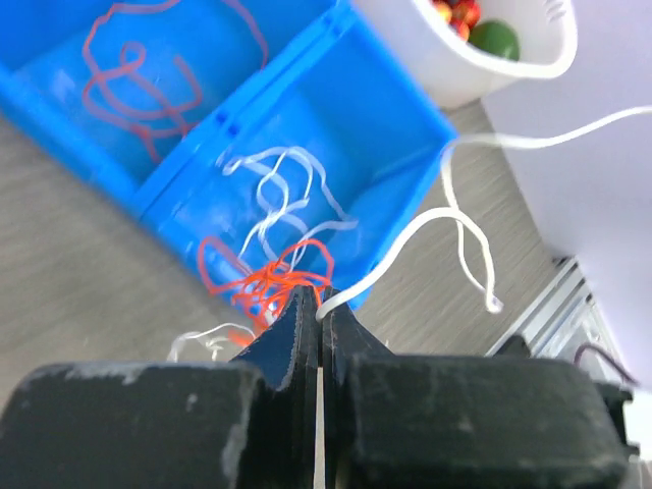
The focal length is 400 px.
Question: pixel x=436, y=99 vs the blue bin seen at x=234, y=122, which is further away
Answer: It's pixel x=436, y=99.

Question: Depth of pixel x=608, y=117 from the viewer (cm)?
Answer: I'd estimate 53.1 cm.

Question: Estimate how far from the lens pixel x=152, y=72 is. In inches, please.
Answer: Pixel x=152, y=72 sits about 13.5 in away.

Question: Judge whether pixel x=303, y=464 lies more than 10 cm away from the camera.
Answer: no

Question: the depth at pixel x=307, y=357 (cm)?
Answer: Estimated at 8.2 cm.

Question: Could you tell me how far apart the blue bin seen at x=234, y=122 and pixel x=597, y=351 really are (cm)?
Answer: ~65.2 cm

